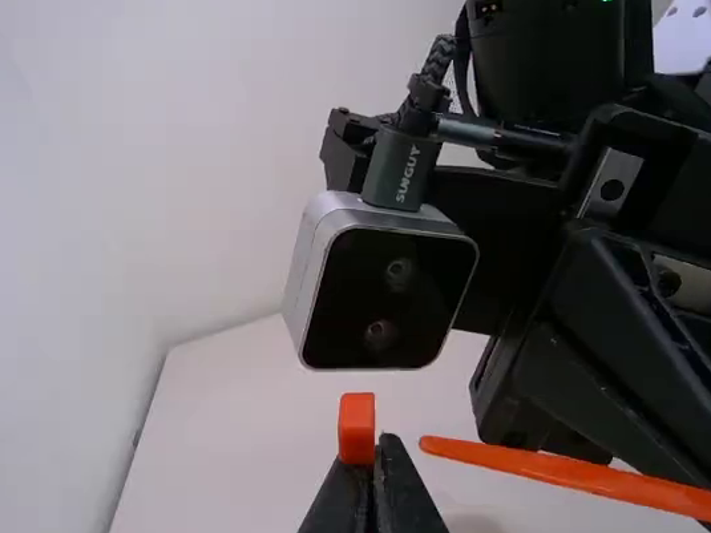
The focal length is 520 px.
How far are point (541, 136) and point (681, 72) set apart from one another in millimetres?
124

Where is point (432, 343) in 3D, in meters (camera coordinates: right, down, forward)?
(0.021, 0.021, 0.142)

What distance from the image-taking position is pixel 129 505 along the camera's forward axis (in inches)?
24.19

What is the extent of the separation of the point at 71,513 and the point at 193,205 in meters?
0.497

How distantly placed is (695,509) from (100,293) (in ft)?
2.793

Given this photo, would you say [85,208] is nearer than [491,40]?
No

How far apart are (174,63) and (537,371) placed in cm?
81.8

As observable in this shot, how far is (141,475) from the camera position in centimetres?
66.0

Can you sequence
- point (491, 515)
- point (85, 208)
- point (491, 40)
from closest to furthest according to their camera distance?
point (491, 40), point (491, 515), point (85, 208)

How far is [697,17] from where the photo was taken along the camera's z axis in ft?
0.821

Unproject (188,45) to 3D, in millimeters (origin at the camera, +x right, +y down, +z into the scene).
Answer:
(-253, -334, 795)

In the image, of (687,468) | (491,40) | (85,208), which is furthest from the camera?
(85,208)

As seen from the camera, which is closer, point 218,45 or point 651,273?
point 651,273

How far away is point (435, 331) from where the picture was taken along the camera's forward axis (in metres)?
0.140

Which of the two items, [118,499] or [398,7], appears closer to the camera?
[118,499]

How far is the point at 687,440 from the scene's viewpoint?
8.9 centimetres

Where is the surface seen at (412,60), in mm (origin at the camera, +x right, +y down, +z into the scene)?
(93, -335, 847)

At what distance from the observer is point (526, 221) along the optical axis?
0.149 metres

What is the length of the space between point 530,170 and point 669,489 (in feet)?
0.384

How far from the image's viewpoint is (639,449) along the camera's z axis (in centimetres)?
9.8

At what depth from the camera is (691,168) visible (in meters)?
0.126

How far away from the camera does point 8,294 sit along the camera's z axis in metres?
0.586

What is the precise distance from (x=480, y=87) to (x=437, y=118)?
0.092 metres
